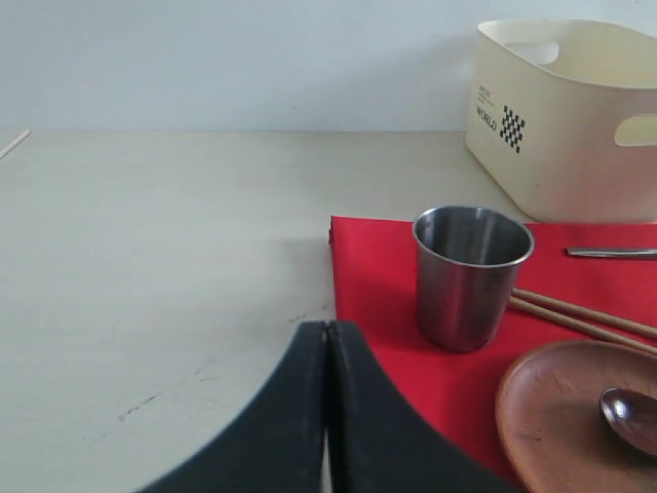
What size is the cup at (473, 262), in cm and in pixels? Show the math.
Physical size ≈ 9.7 cm
Opposite edges: (473, 206), (473, 350)
Size in pixels = 350 - 206 = 144 px
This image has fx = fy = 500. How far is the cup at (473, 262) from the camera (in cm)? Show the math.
Depth = focal length * physical size / size in pixels = 500 * 9.7 / 144 = 33.7 cm
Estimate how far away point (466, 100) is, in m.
0.651
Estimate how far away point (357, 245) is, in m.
0.432
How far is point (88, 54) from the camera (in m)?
0.604
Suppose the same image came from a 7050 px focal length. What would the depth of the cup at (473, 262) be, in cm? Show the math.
Depth = focal length * physical size / size in pixels = 7050 * 9.7 / 144 = 474.9 cm
